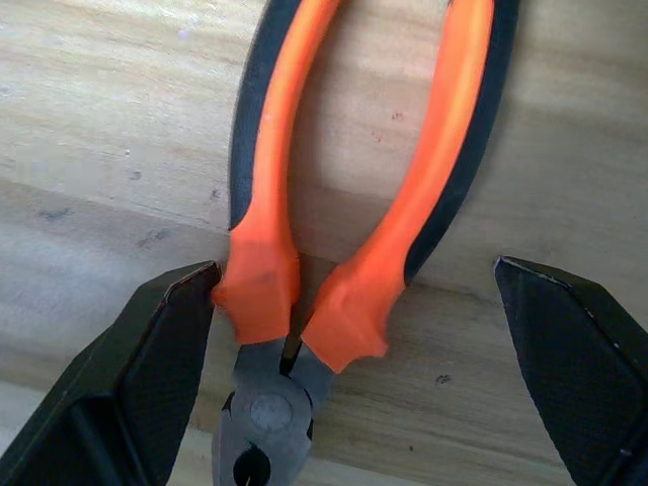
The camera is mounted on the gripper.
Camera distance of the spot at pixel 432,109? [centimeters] 8.7 cm
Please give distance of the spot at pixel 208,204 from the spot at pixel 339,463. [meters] 0.082 m
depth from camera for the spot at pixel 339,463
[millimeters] 113 mm
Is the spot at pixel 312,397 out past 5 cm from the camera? yes
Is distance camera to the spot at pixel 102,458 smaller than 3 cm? no
